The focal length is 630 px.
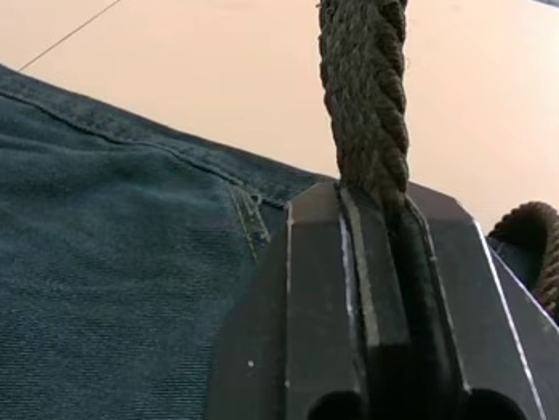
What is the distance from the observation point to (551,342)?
2.43 inches

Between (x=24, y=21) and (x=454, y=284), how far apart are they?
1.157 ft

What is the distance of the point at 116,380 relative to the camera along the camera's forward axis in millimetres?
182

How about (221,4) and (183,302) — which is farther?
(221,4)

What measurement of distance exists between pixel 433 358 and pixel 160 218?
0.618 feet

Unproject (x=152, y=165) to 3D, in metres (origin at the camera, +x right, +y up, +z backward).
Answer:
(-0.052, 0.018, -0.264)

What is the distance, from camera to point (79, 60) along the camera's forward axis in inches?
13.12

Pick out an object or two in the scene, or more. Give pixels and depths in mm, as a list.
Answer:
- braided belt (369, 24): 81 mm

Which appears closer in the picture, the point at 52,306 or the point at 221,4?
the point at 52,306

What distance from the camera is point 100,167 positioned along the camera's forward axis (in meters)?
0.26

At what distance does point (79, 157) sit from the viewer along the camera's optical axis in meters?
0.26

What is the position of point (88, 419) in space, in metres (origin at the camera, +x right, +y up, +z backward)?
(-0.050, -0.055, -0.170)

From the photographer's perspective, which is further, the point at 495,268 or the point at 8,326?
the point at 8,326

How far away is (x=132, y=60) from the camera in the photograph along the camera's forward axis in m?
0.34

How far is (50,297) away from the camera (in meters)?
0.20

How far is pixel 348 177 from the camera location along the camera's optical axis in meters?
0.09

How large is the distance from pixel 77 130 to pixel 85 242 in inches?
2.90

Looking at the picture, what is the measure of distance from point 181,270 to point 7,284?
0.180 feet
